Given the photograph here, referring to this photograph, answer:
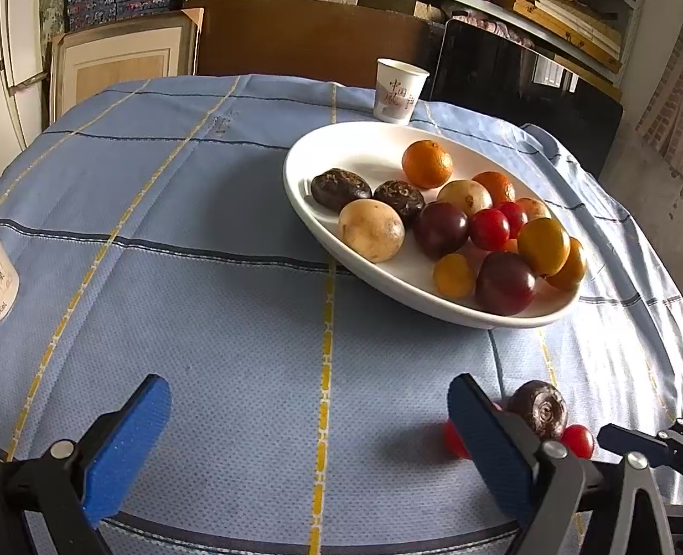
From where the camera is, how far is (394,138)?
0.34 metres

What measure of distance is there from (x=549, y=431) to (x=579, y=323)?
13.5cm

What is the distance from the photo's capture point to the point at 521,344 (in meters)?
0.21

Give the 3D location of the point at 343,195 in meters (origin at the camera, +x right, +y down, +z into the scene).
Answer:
(0.002, -0.058, 0.238)

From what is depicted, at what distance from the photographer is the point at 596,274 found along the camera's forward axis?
0.985 feet

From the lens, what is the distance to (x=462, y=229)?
22.0cm

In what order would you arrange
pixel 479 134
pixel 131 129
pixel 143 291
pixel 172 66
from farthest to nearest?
pixel 172 66 → pixel 479 134 → pixel 131 129 → pixel 143 291

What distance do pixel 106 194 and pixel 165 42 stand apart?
108.0 cm

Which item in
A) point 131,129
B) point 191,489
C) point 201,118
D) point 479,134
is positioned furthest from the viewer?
point 479,134

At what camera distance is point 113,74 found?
88.7cm

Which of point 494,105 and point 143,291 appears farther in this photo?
point 494,105

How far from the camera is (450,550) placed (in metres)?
0.12

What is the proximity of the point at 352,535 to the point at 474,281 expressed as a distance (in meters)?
0.16

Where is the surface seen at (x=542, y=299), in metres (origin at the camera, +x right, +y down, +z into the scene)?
(0.146, 0.015, 0.216)

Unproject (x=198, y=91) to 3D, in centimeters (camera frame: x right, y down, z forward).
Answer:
(-21.0, -28.6, 43.0)

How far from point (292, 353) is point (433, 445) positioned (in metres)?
0.09

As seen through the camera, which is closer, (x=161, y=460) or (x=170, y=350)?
(x=161, y=460)

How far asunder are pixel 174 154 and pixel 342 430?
0.29 m

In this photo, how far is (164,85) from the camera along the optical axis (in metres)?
0.44

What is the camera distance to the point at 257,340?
0.579 feet

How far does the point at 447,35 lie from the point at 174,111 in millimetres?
1036

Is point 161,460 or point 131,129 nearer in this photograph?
point 161,460

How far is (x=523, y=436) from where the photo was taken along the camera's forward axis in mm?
75
